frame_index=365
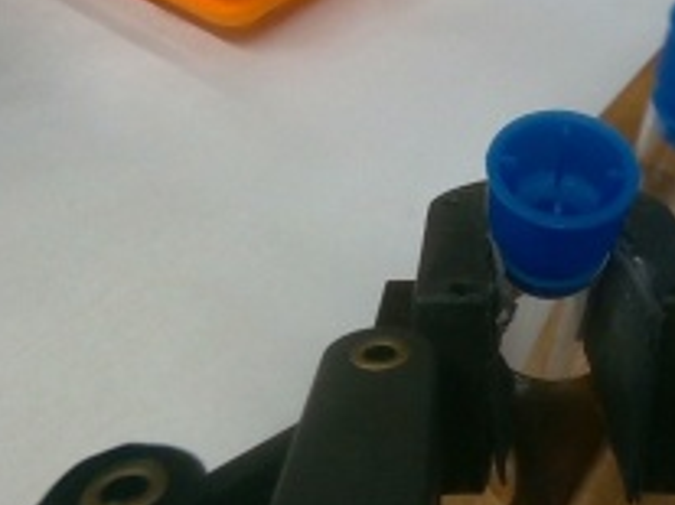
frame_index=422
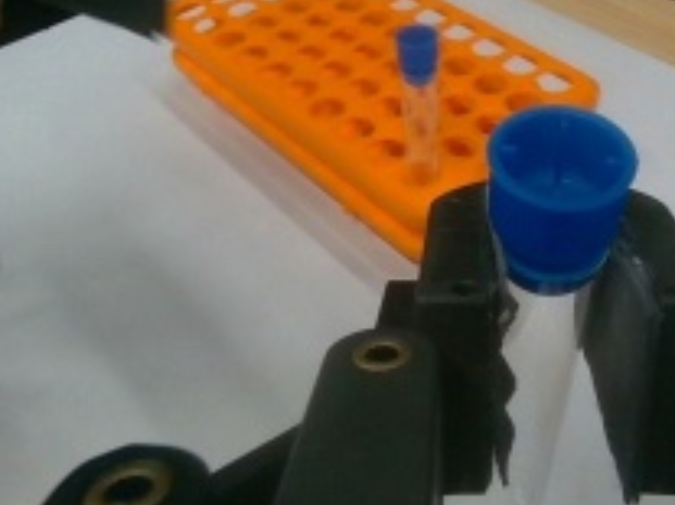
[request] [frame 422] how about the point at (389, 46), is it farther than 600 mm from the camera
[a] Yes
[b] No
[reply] [b]
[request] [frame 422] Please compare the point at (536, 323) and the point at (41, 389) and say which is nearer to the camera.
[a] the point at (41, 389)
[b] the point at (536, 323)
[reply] [b]
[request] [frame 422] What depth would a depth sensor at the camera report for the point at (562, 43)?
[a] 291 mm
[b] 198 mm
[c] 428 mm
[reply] [c]
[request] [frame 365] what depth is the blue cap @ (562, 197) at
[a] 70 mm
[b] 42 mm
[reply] [a]
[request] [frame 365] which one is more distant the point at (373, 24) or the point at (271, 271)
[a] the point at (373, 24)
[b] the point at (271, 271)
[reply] [a]
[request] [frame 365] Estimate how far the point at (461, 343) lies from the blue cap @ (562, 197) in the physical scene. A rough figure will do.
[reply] 19 mm
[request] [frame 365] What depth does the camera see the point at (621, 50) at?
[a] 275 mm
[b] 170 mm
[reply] [a]
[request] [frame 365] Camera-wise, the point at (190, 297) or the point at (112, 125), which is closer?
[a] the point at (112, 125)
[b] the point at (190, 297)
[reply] [b]
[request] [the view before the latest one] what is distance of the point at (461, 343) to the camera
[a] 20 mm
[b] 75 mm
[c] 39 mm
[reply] [b]
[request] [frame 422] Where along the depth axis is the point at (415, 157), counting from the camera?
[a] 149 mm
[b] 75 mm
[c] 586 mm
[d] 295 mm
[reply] [d]
